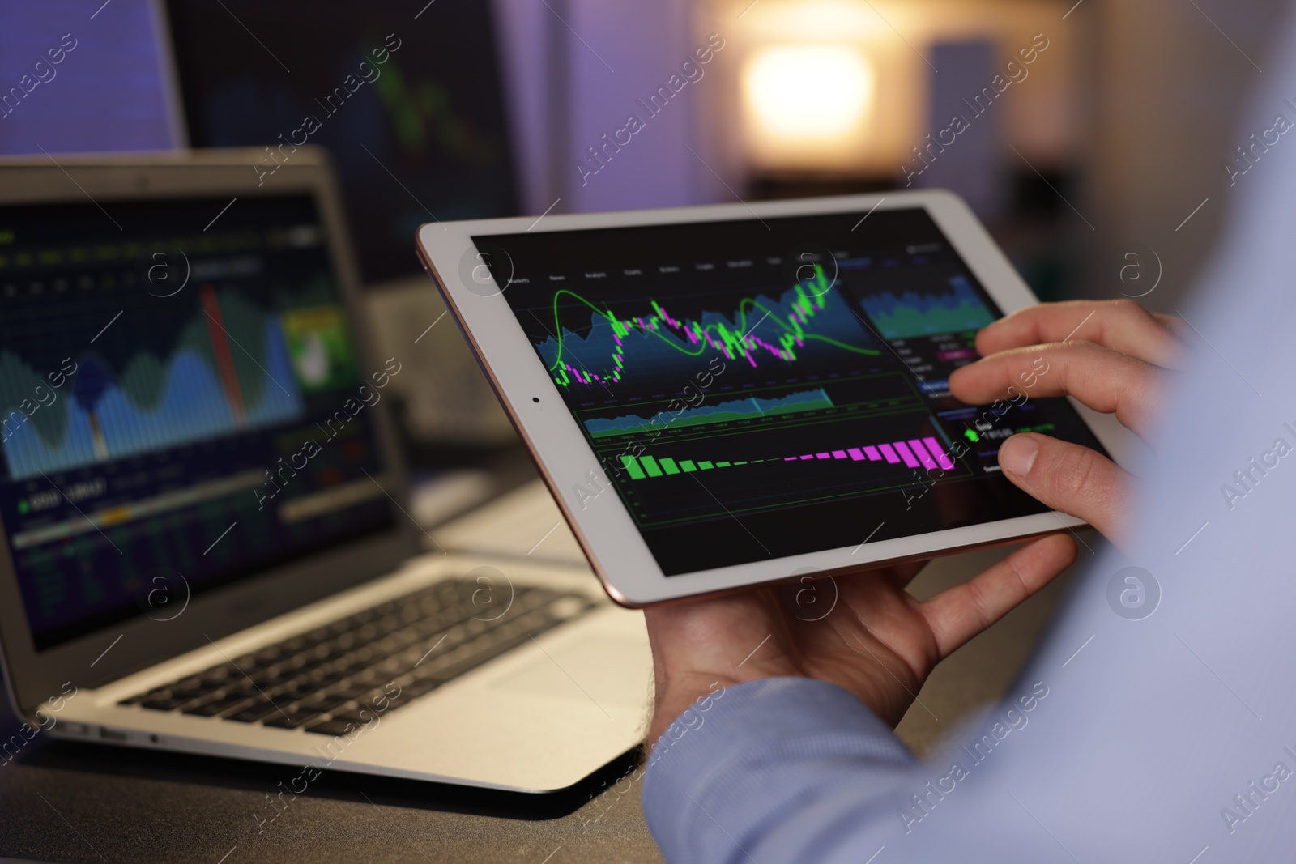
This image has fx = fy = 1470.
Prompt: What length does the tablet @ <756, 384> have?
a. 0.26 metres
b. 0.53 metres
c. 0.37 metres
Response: a

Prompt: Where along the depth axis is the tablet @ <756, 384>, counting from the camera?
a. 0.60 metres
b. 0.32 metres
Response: a

